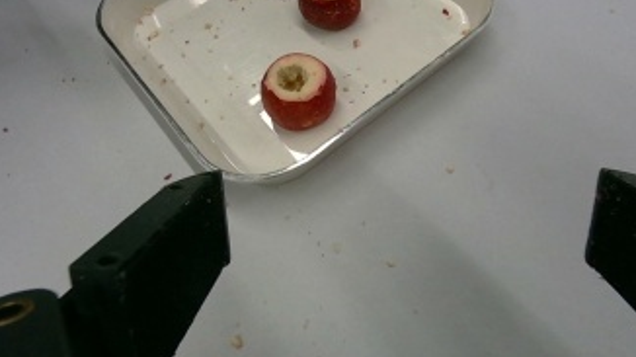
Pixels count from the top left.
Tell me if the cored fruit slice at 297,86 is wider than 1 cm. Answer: Yes
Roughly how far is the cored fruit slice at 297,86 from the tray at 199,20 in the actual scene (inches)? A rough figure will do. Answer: Looks like 3 in.
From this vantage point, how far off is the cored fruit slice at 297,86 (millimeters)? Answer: It's roughly 175 mm from the lens.
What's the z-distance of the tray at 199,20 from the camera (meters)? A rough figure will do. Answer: 0.22 m from the camera.
